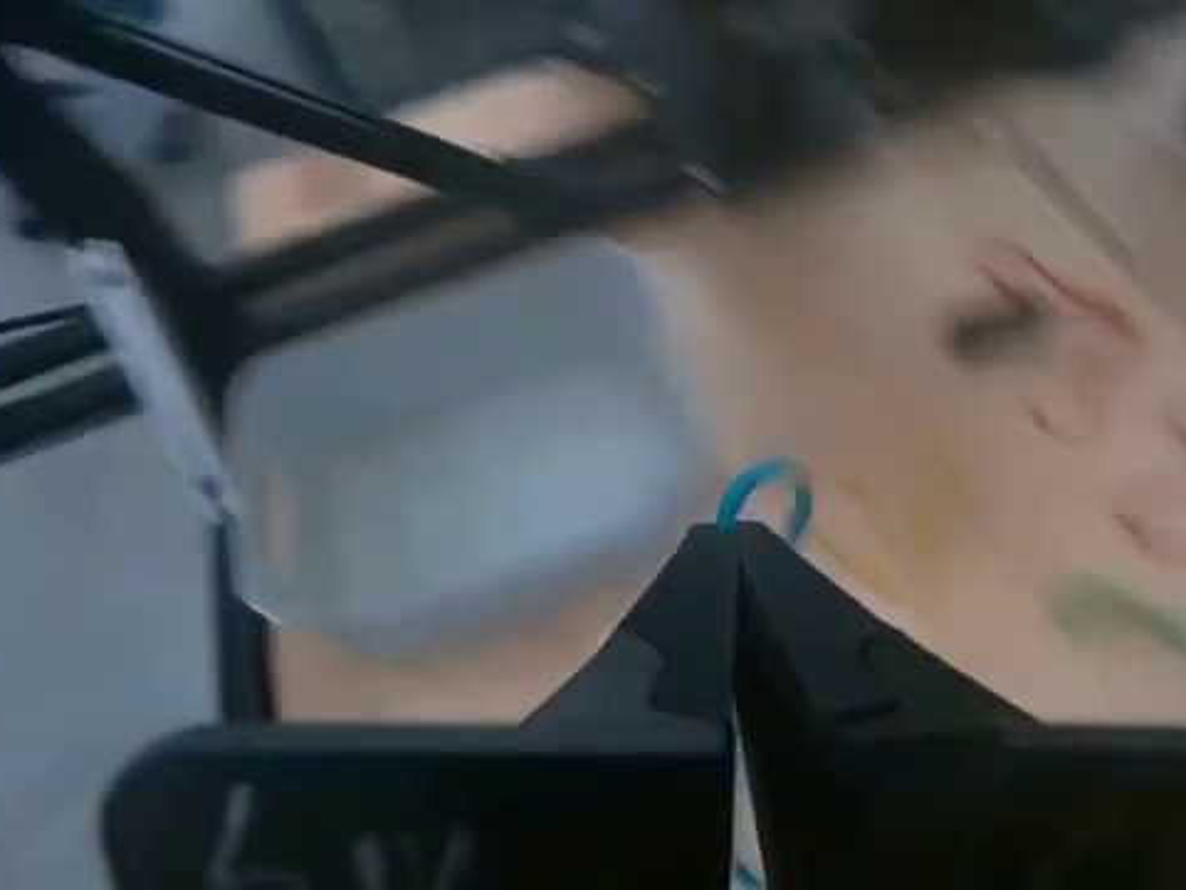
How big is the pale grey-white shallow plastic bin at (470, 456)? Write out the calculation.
True size ≈ 21.6 cm
Edge pixels: (241, 541), (680, 380)
Size in pixels = √((680 − 241)² + (541 − 380)²) = 468 px
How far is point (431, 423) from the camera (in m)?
0.433
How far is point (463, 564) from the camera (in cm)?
38.6
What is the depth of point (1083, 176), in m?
0.469
